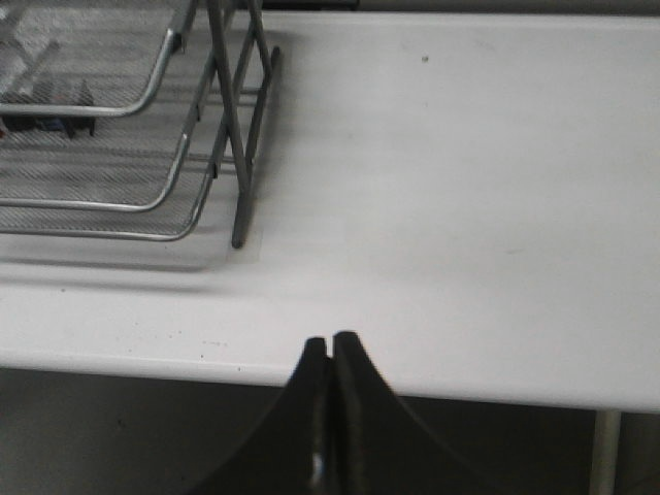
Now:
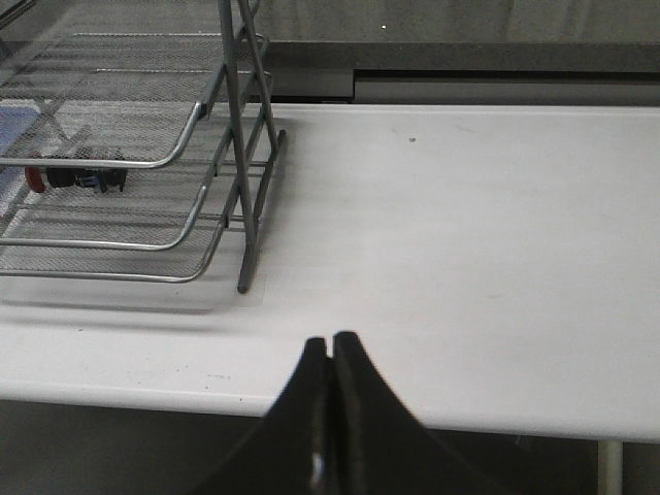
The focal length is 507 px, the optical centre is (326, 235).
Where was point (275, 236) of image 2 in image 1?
[272, 180]
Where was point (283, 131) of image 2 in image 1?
[277, 49]
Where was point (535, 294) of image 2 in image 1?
[558, 248]
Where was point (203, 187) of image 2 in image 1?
[184, 135]
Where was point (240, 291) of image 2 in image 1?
[235, 246]
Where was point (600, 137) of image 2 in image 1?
[639, 56]
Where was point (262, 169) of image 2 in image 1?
[254, 98]
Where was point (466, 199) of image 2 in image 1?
[485, 134]
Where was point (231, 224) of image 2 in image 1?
[222, 168]
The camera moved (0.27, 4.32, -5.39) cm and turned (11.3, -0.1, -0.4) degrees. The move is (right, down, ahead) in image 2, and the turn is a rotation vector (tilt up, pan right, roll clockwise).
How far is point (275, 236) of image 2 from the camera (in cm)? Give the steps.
Same point in image 1: (272, 180)
Lens distortion: small
Without the rotation = (272, 180) rotated by (-11.3, 0.1, 0.4) degrees = (273, 280)
Shift in y = 280 - 236 = 44 px
Pixels from centre = 280 - 235 = 45 px
Depth = (focal length × move down - pixels from centre × move ahead) / shift = (507 × 4.32 - 45 × (-5.39)) / 44 = (2190.24 - (-242.55)) / 44 = 2432.79 / 44 = 55.3 cm
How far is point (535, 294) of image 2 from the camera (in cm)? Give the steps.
Same point in image 1: (558, 248)
Lens distortion: small
Without the rotation = (558, 248) rotated by (-11.3, 0.1, 0.4) degrees = (565, 352)
Shift in y = 352 - 294 = 58 px
Pixels from centre = 352 - 235 = 117 px
Depth = (focal length × move down - pixels from centre × move ahead) / shift = (507 × 4.32 - 117 × (-5.39)) / 58 = (2190.24 - (-630.63)) / 58 = 2820.87 / 58 = 48.6 cm
